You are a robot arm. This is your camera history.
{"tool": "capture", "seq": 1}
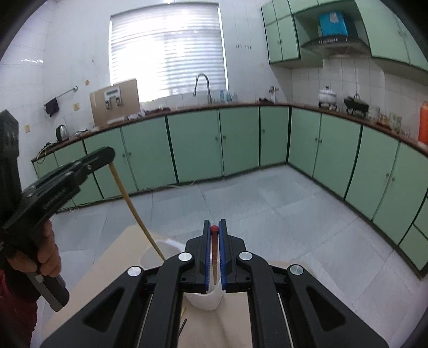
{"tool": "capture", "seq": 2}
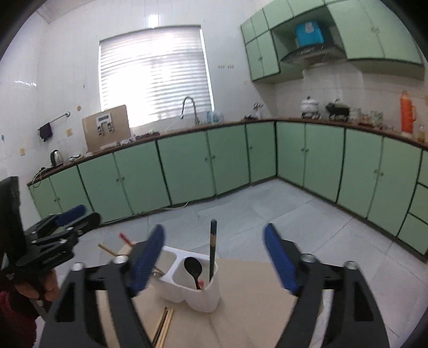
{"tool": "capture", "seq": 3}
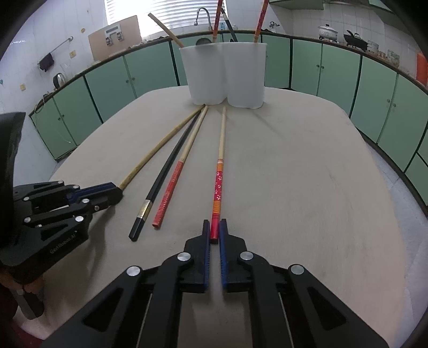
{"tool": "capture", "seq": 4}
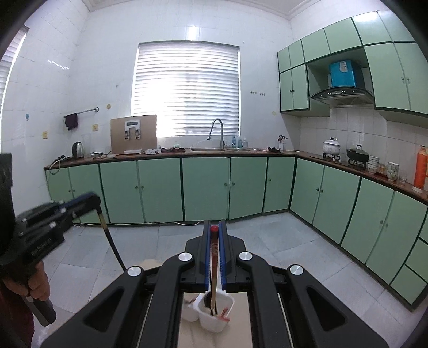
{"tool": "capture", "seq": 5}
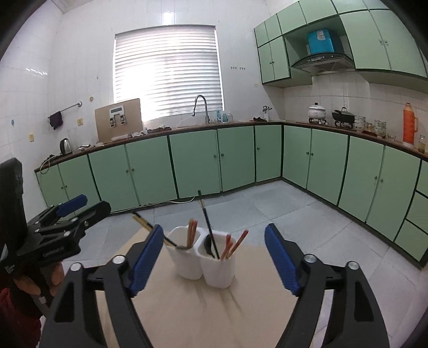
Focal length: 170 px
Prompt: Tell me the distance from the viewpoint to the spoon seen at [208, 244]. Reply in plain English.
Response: It's 1.1 feet away.

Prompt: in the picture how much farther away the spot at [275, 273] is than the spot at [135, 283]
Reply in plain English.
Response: 0.9 feet, approximately.

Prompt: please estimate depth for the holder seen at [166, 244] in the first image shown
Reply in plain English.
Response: Somewhere near 1.0 feet.

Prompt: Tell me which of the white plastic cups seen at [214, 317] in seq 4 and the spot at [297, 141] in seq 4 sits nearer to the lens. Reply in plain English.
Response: The white plastic cups seen at [214, 317] in seq 4 is closer.

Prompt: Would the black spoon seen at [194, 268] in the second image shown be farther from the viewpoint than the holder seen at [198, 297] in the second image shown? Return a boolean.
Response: true

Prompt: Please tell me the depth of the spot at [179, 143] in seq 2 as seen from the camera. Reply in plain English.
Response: I'd estimate 4.9 feet.

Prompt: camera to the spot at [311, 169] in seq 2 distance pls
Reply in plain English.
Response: That's 4.8 feet.

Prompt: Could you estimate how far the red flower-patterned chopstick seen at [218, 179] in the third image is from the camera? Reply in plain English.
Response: The depth is 0.5 feet.

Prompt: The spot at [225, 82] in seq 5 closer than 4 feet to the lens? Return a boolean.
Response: false

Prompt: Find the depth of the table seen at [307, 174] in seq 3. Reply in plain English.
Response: I'd say 0.5 feet.

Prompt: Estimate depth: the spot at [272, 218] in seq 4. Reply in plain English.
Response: Estimated at 6.3 feet.

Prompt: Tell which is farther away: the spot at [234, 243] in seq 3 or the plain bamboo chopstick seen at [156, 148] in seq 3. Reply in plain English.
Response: It would be the plain bamboo chopstick seen at [156, 148] in seq 3.

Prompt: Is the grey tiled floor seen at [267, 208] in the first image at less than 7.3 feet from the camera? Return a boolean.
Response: true

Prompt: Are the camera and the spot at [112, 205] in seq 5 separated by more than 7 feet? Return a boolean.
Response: false

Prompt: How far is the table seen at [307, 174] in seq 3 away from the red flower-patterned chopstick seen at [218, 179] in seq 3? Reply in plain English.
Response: They're about 0.3 feet apart.

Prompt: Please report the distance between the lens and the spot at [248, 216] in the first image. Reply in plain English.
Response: It's roughly 4.1 feet from the lens.

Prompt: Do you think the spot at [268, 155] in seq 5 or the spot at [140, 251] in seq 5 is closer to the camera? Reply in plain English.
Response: the spot at [140, 251] in seq 5

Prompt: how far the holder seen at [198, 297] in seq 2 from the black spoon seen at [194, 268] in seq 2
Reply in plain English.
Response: Roughly 0.2 feet in a straight line.

